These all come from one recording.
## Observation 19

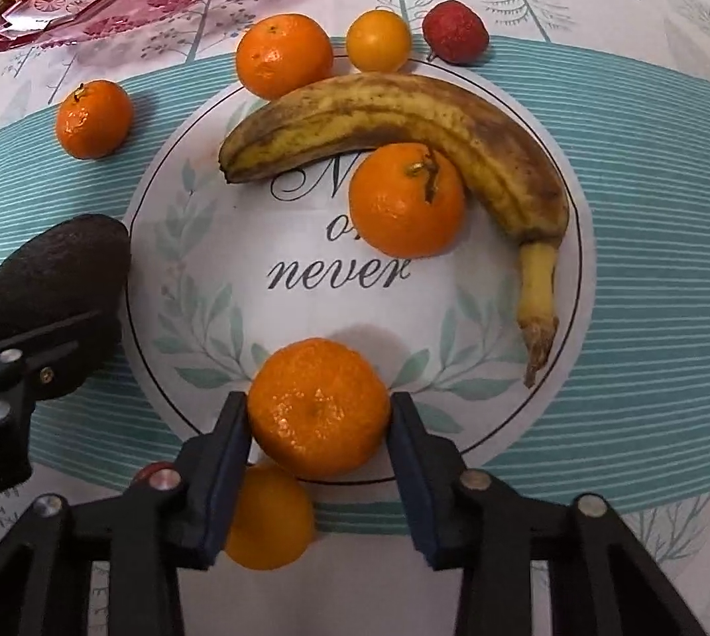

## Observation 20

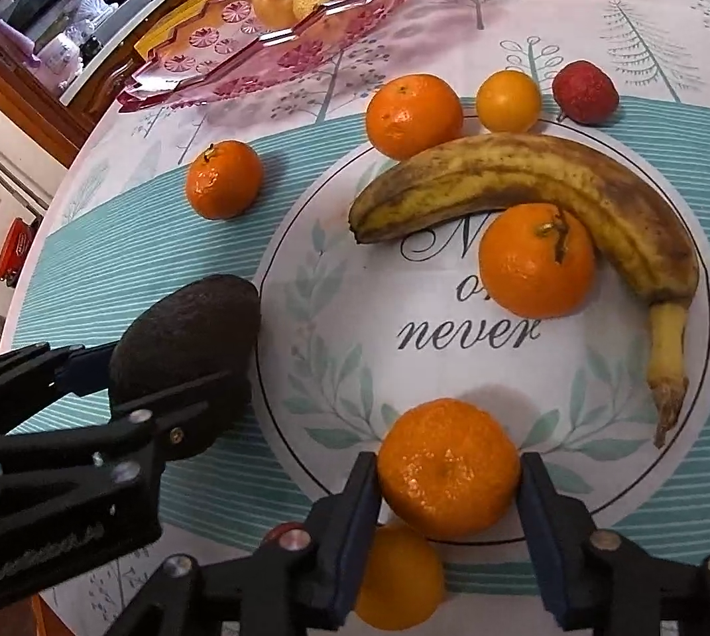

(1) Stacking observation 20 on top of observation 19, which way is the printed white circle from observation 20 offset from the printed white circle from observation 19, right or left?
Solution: Right
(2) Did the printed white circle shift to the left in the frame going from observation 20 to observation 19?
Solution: Yes
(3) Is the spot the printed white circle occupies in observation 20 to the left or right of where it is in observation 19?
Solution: Right
